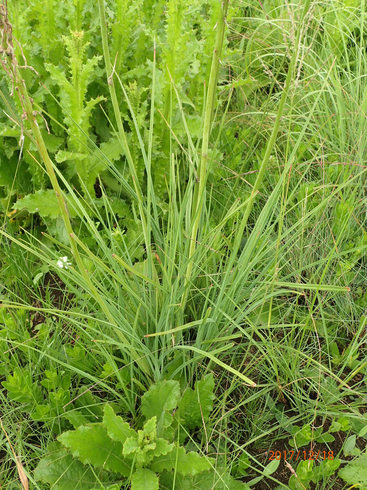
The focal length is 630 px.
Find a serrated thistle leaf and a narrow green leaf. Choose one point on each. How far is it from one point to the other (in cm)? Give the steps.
Serrated thistle leaf: pixel (96, 448), depth ≈ 98.7 cm
Narrow green leaf: pixel (116, 426), depth ≈ 97.5 cm
Gap in the image plane ≈ 5.0 cm
Depth gap = 98.7 − 97.5 = 1.2 cm
Total distance = √(gap in the image plane² + depth gap²) = √(5.0² + 1.2²) = 5.1 cm
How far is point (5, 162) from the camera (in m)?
1.399
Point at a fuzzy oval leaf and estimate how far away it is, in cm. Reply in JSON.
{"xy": [161, 403], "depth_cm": 102.7}
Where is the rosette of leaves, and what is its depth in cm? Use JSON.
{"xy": [138, 445], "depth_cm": 96.8}
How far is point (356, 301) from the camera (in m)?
1.262
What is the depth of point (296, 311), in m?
1.218
